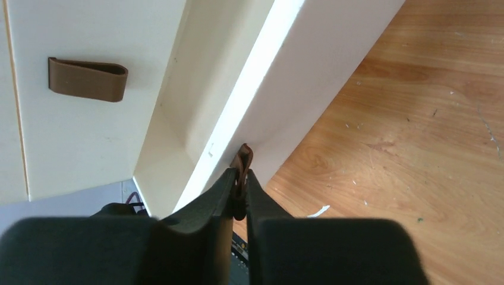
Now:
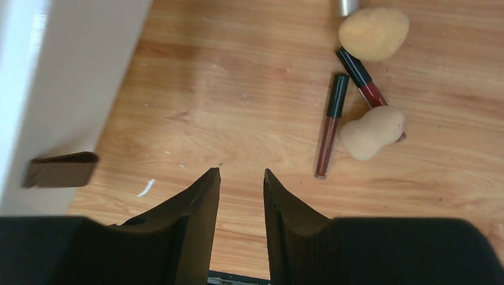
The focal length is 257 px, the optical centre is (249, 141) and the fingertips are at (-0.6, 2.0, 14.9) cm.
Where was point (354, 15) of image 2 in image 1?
out of view
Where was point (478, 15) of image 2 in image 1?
out of view
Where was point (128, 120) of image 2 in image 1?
[323, 137]
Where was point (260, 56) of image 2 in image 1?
out of view
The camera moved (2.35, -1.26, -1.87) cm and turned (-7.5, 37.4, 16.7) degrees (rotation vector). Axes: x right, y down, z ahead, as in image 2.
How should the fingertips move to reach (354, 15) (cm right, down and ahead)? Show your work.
In image 1: out of view, so can't triangulate
Estimated depth ≈ 18.4 cm
Right of the camera = (x - centre x) * depth / focal length = (354 - 249) * 18.4 / 257 = 7.5 cm
Down from the camera = (y - centre y) * depth / focal length = (15 - 141) * 18.4 / 257 = -9.0 cm
From the fingertips = (right, down, depth) - fingertips = (7.5, -9.0, 18.4) - (-0.6, 2.0, 14.9) = (8.1, -11.0, 3.5) cm
Would closing now pinch that exact spot? no
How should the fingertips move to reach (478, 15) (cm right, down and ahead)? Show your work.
In image 1: out of view, so can't triangulate
Estimated depth ≈ 20.7 cm
Right of the camera ≈ 18.7 cm
Down from the camera ≈ -10.2 cm
From the fingertips = (right, down, depth) - fingertips = (18.7, -10.2, 20.7) - (-0.6, 2.0, 14.9) = (19.3, -12.2, 5.8) cm
Would closing now pinch that exact spot? no
